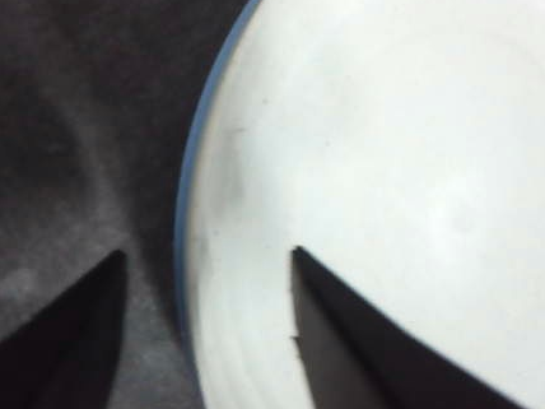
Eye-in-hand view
Estimate the distance from the fingertips to the white plate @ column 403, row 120.
Answer:
8.2 cm
